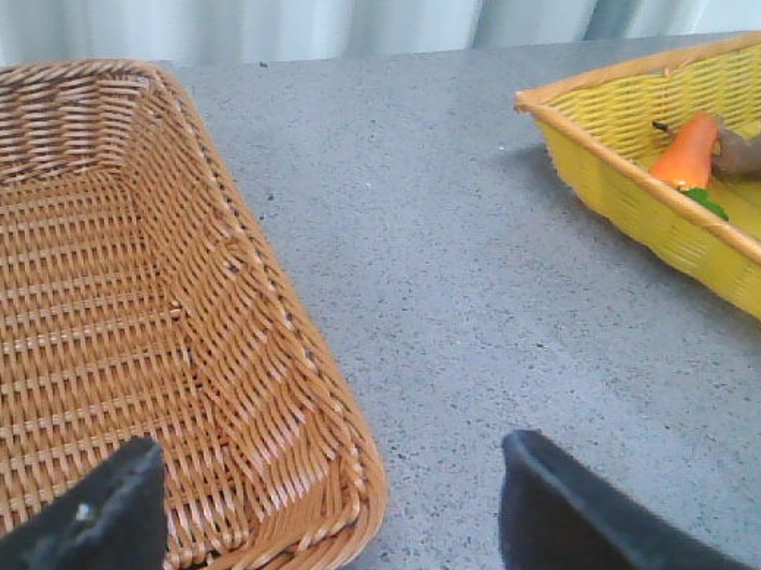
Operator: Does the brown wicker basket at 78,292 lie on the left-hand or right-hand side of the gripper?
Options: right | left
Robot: left
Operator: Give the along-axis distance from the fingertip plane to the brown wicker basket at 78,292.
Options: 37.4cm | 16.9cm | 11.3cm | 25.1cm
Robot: 25.1cm
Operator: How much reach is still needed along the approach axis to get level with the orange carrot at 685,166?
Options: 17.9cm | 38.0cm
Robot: 38.0cm
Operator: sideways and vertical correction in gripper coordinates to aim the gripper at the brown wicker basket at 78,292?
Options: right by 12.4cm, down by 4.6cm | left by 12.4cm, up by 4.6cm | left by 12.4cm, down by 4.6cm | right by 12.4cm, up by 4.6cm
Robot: left by 12.4cm, down by 4.6cm
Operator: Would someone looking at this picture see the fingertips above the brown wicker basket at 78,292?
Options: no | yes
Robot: no
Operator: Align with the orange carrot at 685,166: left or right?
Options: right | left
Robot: right
